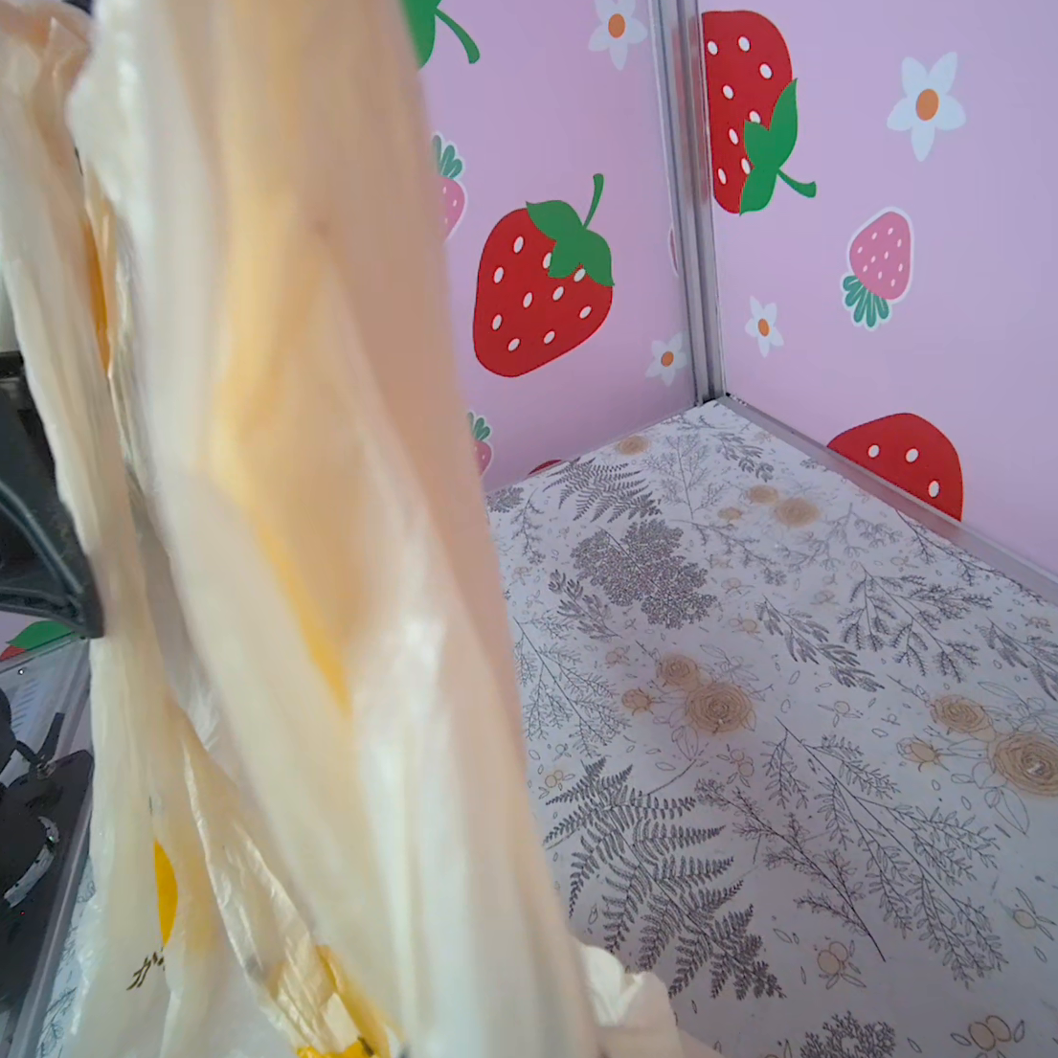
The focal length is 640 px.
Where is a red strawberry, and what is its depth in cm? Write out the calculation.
Pixel: (544, 272)
Edge pixels: (477, 278), (611, 273)
Apparent size = sqrt((611 - 477)**2 + (278 - 273)**2) = 134 px
True size ~ 16.1 cm
Depth = focal length * true size / apparent size = 640 * 16.1 / 134 = 76.9 cm
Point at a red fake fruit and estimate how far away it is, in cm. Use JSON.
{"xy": [748, 56], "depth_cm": 59.3}
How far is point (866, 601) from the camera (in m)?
0.49
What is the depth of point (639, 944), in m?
0.34
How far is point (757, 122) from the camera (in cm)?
61.3
